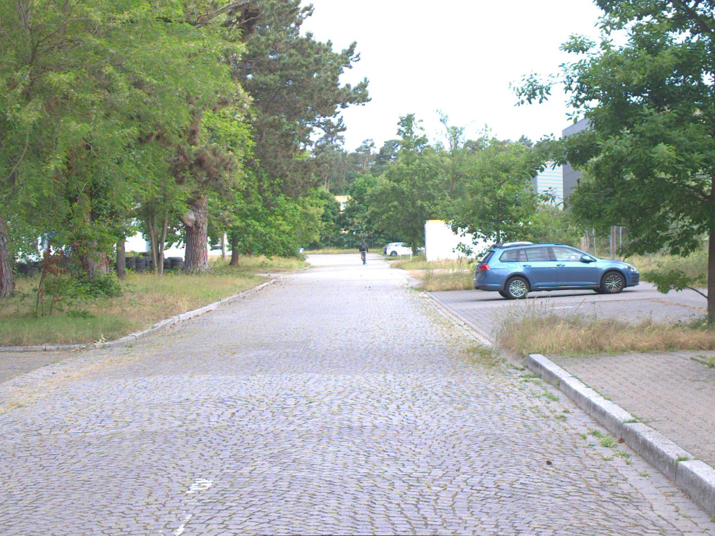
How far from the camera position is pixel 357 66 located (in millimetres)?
58400

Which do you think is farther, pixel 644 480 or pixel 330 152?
pixel 330 152

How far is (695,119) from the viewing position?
66.1 feet

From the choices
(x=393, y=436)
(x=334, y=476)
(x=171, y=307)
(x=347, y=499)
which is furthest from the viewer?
(x=171, y=307)

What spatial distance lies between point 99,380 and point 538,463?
8378mm

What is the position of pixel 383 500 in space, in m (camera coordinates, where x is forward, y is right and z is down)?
(9.22, 0.16, 1.39)

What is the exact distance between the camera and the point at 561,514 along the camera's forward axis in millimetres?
9033

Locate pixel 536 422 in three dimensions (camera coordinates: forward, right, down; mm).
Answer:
(13420, 1563, 1343)

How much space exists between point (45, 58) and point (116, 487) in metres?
14.1

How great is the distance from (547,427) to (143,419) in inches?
140

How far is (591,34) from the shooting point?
2020 cm

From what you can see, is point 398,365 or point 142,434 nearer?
point 142,434

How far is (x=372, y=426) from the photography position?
1289 cm

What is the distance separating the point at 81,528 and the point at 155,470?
1.94 metres

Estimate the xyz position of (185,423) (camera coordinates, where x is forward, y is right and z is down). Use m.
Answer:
(13.34, -1.50, 1.35)

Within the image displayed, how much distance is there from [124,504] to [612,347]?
11.0 m

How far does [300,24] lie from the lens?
2442 inches

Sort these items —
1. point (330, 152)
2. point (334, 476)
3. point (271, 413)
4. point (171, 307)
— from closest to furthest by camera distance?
point (334, 476) → point (271, 413) → point (171, 307) → point (330, 152)

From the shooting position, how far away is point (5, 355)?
2275 cm

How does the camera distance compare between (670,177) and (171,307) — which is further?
(171,307)

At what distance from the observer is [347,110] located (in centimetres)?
6213

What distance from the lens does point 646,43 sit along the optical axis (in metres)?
20.4

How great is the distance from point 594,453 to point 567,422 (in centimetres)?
172
